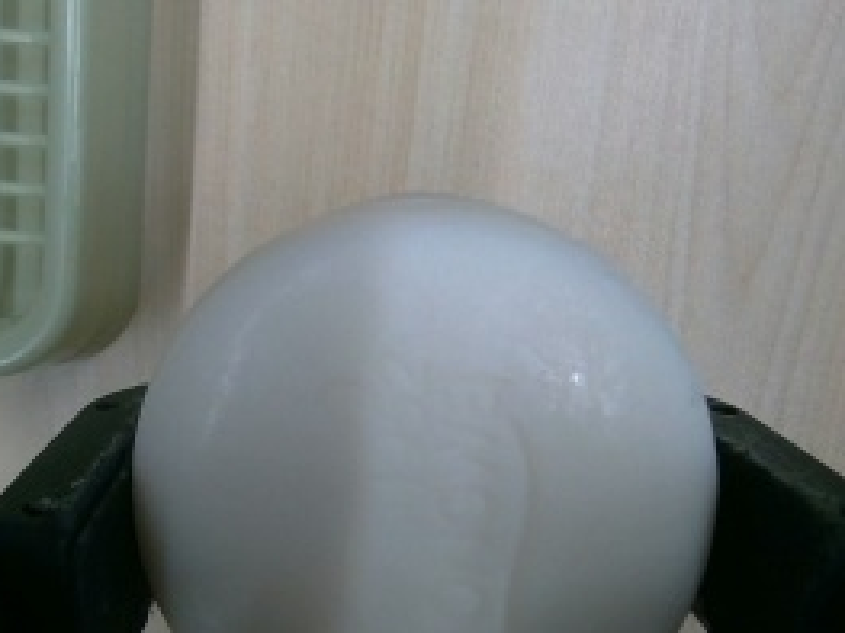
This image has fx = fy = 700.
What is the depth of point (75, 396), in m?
0.167
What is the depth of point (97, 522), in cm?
7.2
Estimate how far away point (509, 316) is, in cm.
6.8
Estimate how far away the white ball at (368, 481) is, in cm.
7.5
